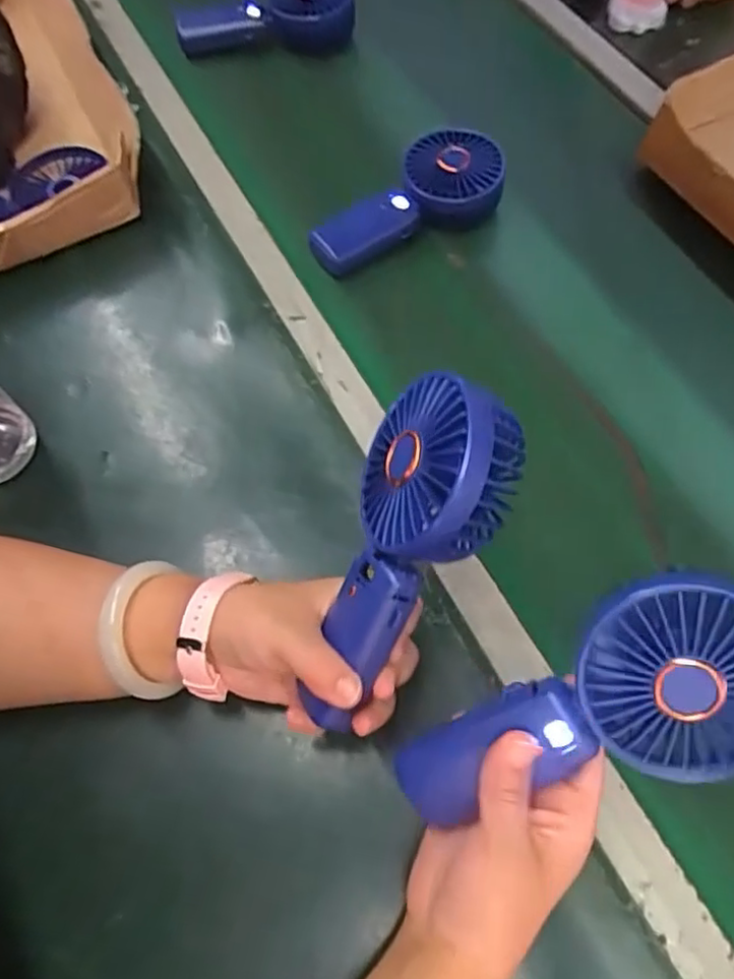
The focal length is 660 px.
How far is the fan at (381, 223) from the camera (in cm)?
57.5
